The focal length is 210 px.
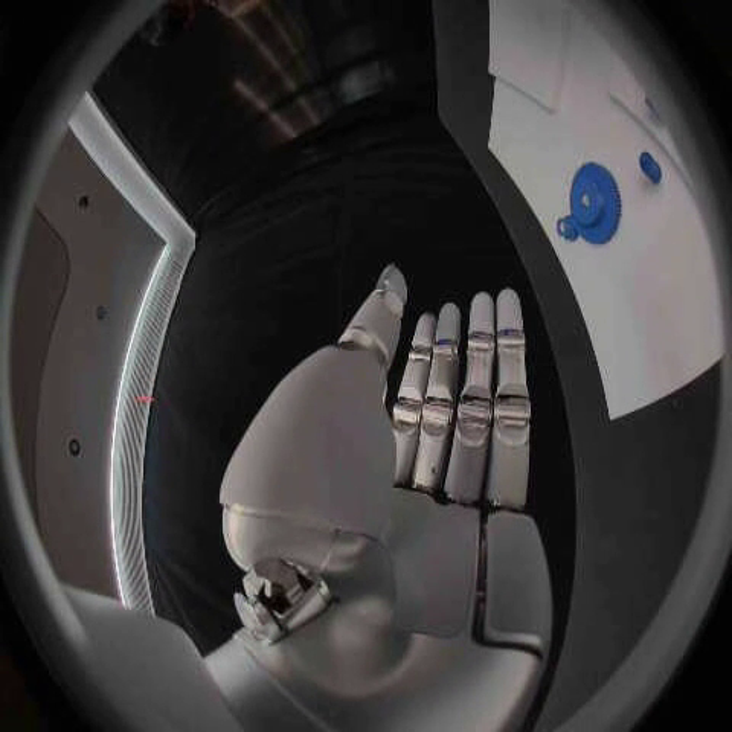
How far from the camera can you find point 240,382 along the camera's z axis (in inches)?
31.08

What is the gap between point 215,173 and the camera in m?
0.985

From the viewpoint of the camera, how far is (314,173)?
103.4cm

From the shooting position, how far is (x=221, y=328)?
911 millimetres

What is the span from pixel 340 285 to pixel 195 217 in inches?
63.72

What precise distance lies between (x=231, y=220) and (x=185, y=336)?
73.9cm

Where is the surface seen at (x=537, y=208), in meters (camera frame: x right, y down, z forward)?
(0.203, -0.155, 0.173)

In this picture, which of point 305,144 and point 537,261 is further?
point 305,144

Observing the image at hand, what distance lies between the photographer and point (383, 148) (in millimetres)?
943

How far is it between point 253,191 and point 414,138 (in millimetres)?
1095

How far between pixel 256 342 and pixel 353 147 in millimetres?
1046

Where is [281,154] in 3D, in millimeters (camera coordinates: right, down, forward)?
(-572, -1127, 1029)

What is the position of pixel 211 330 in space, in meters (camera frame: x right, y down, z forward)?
(-0.849, -0.167, 0.937)

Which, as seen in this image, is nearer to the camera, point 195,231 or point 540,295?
point 540,295

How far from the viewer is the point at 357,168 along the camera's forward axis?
944 mm

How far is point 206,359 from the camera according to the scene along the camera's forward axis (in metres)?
0.895

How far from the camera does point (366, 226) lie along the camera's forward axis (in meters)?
0.812

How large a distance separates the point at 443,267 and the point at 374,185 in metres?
0.533

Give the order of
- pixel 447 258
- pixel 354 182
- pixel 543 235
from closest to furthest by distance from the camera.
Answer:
pixel 543 235 → pixel 447 258 → pixel 354 182

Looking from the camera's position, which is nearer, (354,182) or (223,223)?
(354,182)

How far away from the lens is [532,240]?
214 mm

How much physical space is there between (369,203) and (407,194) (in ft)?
0.579

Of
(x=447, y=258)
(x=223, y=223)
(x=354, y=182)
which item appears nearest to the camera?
(x=447, y=258)
